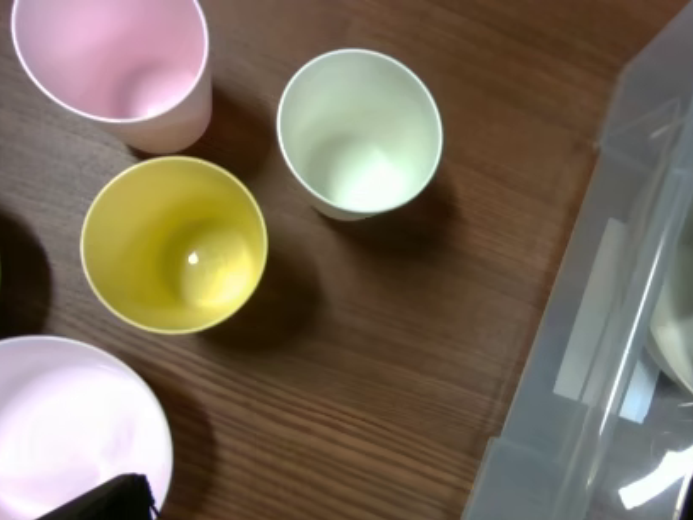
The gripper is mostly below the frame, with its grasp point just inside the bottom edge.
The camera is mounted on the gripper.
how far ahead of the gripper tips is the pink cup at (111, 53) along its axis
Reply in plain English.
The pink cup at (111, 53) lies ahead of the gripper tips, along the gripper axis, by 25.1 centimeters.
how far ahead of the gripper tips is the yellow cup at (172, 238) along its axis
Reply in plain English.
The yellow cup at (172, 238) lies ahead of the gripper tips, along the gripper axis, by 22.2 centimeters.
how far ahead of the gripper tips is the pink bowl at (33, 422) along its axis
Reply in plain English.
The pink bowl at (33, 422) lies ahead of the gripper tips, along the gripper axis, by 16.6 centimeters.
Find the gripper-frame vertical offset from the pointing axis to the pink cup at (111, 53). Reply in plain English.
In gripper coordinates, the vertical correction needed to align with the pink cup at (111, 53) is 6.5 centimeters up.
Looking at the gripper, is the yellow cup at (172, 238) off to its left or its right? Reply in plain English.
From the hand's current position, the yellow cup at (172, 238) is to the left.
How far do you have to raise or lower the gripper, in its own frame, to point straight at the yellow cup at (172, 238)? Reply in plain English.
For the arm to point straight at the yellow cup at (172, 238), its up/down shift in the gripper frame is 2.9 centimeters down.
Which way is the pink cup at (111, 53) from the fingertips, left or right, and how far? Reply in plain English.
I need to move sideways to line up with the pink cup at (111, 53), and the move is 16.6 centimeters to the left.
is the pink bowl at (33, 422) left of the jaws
Yes
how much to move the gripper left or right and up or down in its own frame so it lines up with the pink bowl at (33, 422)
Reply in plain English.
To line the gripper up with the pink bowl at (33, 422) in its own frame, it should move 20.9 centimeters to the left and 11.3 centimeters down.
